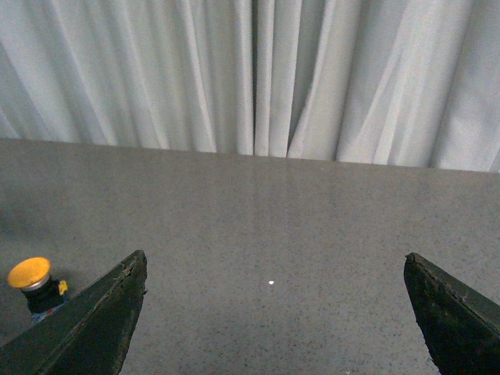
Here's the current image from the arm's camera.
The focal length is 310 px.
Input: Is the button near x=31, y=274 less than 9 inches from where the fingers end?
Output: No.
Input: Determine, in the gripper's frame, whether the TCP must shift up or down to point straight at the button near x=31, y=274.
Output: Down.
